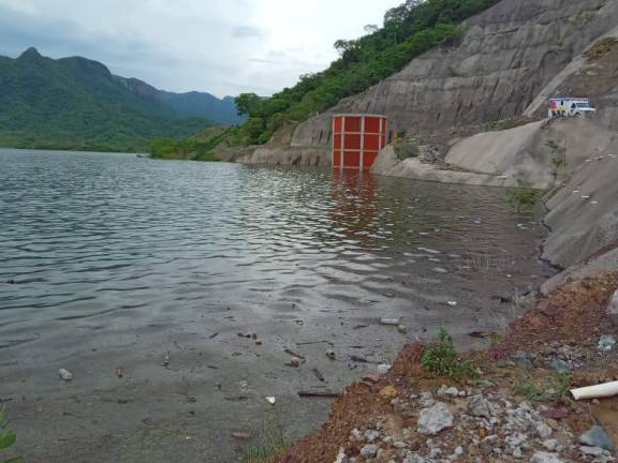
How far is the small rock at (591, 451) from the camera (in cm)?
425.0
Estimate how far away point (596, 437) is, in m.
4.367
